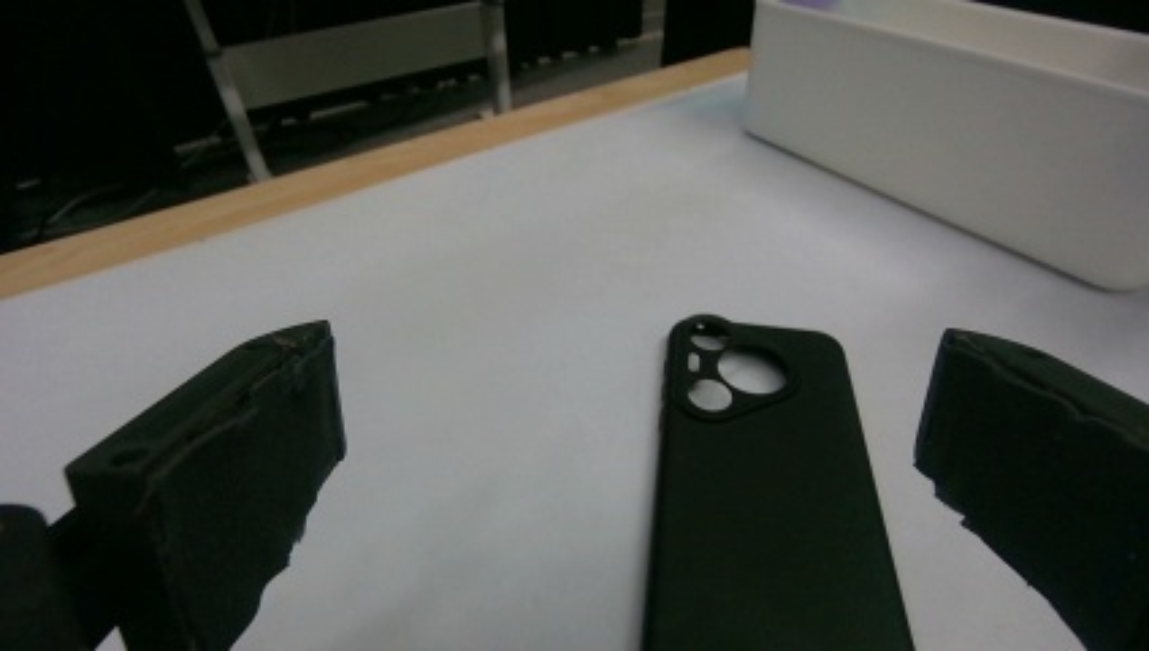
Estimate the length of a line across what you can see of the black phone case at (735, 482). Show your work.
Physical size ≈ 7.6 cm
Opposite edges: (659, 482), (873, 482)
Size in pixels = 873 - 659 = 214 px
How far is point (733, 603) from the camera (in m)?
0.18
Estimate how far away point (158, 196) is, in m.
1.63
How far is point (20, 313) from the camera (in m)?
0.30
